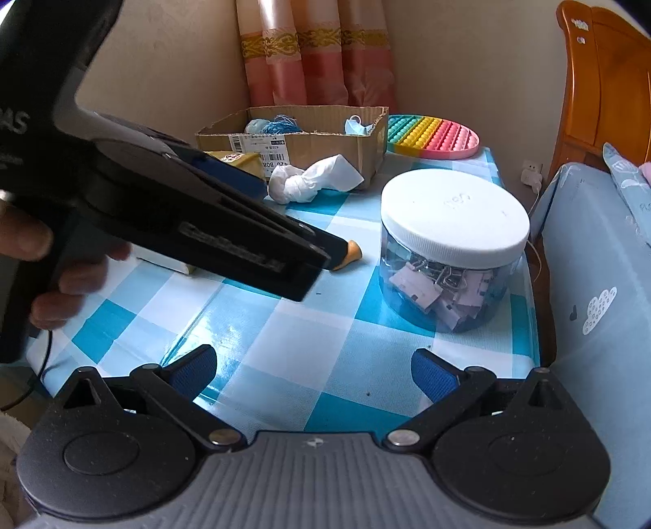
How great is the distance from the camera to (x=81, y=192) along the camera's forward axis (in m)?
0.064

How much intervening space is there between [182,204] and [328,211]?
0.232 m

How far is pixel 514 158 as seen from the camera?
3.043 ft

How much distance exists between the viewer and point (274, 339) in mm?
193

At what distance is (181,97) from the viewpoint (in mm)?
477

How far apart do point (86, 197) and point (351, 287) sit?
0.601 feet

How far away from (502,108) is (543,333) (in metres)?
0.793

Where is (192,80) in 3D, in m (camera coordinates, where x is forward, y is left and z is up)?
(0.485, 0.257, 0.411)

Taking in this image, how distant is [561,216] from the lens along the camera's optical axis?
0.677m

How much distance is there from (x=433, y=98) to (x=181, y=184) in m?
1.155

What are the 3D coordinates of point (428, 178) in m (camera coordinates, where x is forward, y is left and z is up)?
(0.191, -0.077, 0.070)

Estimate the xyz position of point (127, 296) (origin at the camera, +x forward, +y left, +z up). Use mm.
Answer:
(237, 173, -15)

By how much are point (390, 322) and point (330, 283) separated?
0.182 ft

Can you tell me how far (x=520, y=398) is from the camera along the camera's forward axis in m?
0.063

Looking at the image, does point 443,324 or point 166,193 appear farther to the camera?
point 443,324

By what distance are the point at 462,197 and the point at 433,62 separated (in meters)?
1.021

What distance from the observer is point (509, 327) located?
178 millimetres

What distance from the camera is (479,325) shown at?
0.589 ft

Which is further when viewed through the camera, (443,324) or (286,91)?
(286,91)

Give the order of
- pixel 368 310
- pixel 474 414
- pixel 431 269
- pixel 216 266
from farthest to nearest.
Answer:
pixel 368 310 > pixel 431 269 > pixel 216 266 > pixel 474 414

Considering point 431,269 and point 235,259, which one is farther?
point 431,269

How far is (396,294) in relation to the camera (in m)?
0.193

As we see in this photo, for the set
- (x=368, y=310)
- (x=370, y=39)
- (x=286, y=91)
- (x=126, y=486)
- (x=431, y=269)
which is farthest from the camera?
(x=370, y=39)
